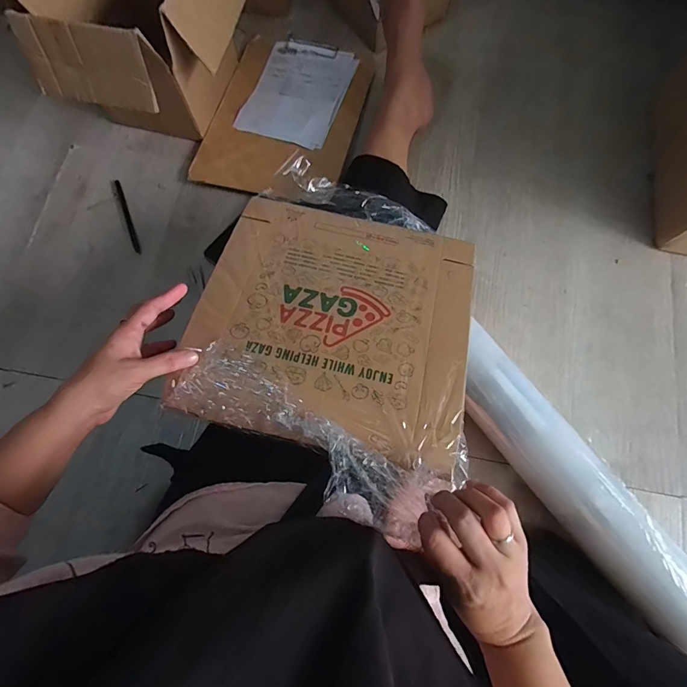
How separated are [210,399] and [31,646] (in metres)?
0.235

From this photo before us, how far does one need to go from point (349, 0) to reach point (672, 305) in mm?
780

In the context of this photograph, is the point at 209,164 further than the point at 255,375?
Yes

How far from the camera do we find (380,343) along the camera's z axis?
1.278 ft

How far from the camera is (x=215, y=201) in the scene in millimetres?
621

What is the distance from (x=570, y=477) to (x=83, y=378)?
1.637 feet

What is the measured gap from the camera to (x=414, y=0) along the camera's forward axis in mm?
537

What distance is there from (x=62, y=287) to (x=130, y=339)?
32.3 centimetres

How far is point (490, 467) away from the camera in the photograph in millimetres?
510

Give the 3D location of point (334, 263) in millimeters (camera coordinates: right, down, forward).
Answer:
(-10, -91, 438)

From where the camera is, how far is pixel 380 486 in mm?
327

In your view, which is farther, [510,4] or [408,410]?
[510,4]

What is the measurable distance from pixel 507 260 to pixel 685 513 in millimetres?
400

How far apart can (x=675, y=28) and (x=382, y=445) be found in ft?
3.035

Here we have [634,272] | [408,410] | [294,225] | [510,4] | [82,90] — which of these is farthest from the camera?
[510,4]

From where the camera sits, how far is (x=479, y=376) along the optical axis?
47.3 centimetres

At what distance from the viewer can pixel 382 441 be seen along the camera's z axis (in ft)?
1.148

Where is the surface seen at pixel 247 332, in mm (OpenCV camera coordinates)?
(-97, -11, 391)

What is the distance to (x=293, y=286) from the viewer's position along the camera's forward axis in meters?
0.419

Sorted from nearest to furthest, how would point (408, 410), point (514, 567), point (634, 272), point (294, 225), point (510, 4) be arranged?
1. point (514, 567)
2. point (408, 410)
3. point (294, 225)
4. point (634, 272)
5. point (510, 4)

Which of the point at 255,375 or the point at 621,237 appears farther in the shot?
the point at 621,237

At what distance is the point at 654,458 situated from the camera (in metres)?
0.502

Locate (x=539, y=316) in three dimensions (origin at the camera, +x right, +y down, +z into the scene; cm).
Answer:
(28.5, -3.9, 56.5)
